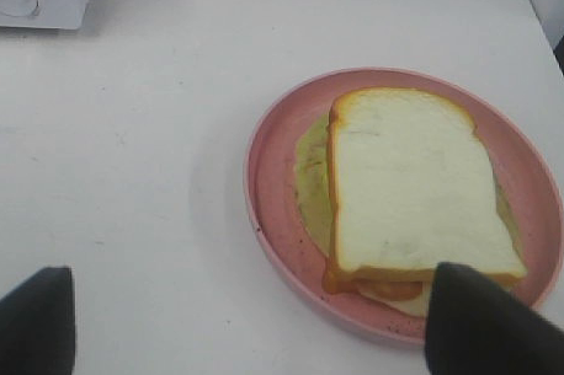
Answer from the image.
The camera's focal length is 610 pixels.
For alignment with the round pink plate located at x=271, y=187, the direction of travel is right.
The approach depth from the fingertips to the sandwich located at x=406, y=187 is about 241 millimetres.
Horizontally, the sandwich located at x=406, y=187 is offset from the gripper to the right.
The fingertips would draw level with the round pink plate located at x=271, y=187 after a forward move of 279 millimetres.
